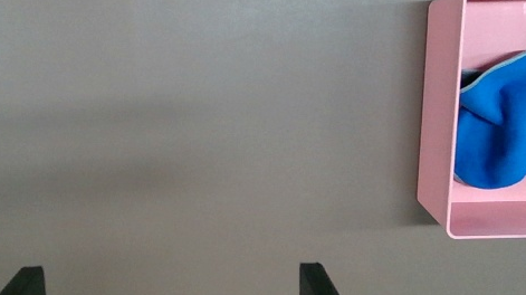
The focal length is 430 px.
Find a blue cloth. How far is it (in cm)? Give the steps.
Location: (508, 105)
Opposite edges: (505, 60), (505, 186)
Size in pixels = 186 - 60 = 126 px
True size: about 17.9 cm
Depth = focal length * true size / size in pixels = 430 * 17.9 / 126 = 61.1 cm
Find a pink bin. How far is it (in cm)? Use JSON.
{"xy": [484, 22], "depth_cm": 61.3}
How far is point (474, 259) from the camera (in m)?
0.672
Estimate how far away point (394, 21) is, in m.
0.614
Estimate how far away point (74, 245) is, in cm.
67.4
